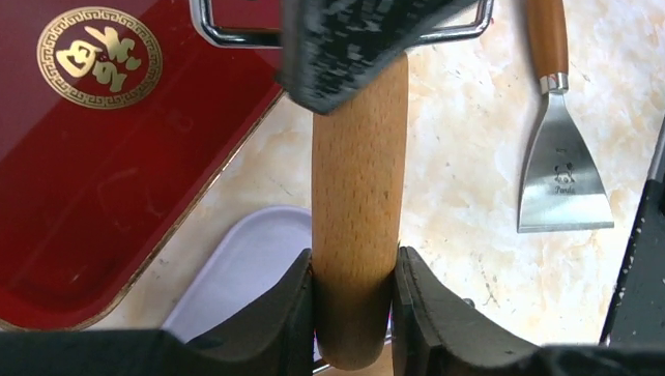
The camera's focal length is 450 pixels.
The surface at (537, 212) — depth in inches? No need to be exact.
12 in
Camera-to-surface at (80, 287) range in inches? No need to be exact.
8 in
How far into the scene is the surface at (67, 169), counting from the camera in inches? No need to be exact.
9 in
Give me the depth of the surface at (463, 313). Report lengths in inches. No need to be exact.
4 in
Which sits in front relative to the camera, the surface at (175, 188) or the surface at (99, 364)?
The surface at (99, 364)
Could you work out the distance between the surface at (175, 188) and the surface at (6, 121) in inches? No need to be exact.
3 in
